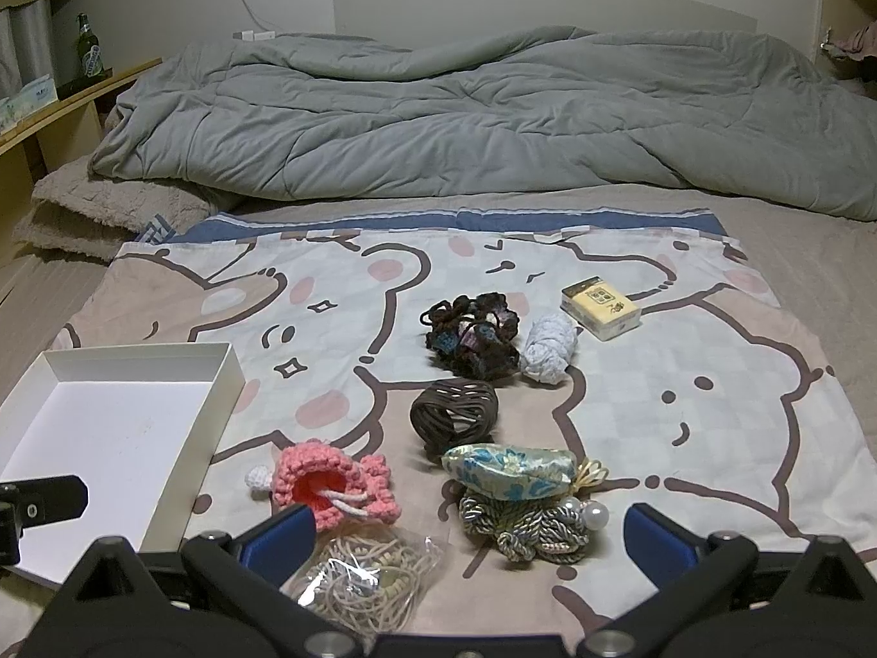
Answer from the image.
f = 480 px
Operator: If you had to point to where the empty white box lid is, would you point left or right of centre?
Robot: Left
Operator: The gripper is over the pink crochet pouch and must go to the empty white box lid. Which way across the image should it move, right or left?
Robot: Left
